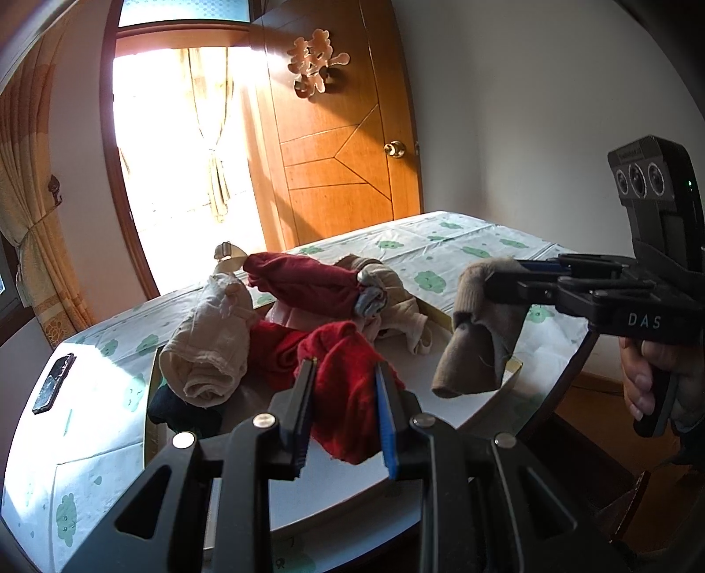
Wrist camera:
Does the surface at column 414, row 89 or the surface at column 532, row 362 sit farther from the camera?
surface at column 414, row 89

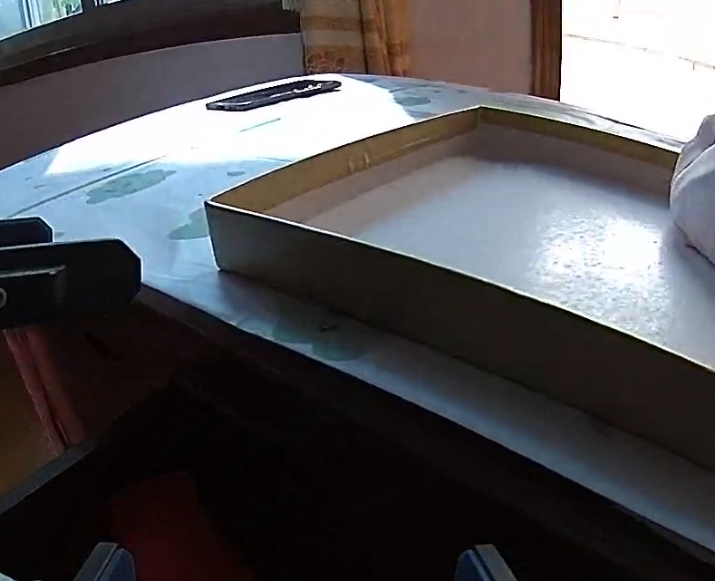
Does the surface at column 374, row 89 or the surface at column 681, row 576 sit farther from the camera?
surface at column 374, row 89

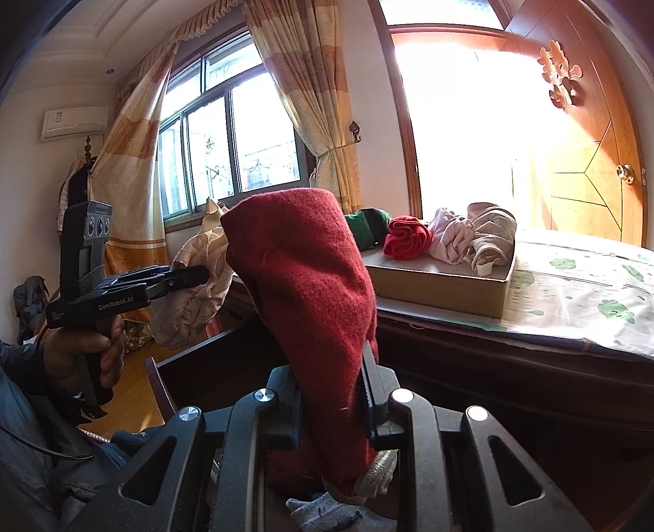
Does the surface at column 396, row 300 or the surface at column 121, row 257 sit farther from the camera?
surface at column 121, row 257

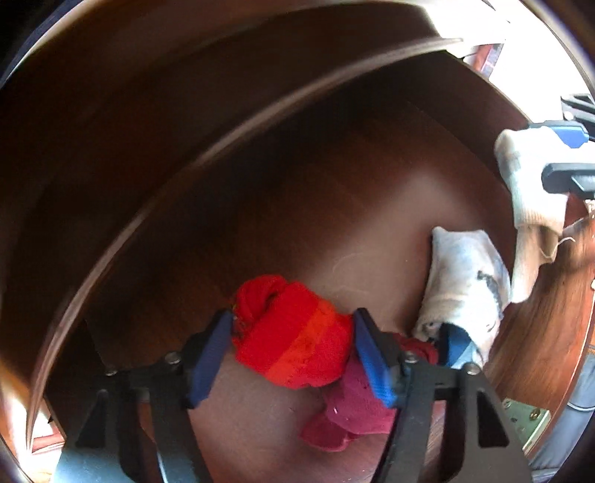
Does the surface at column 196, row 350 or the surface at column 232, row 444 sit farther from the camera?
surface at column 232, row 444

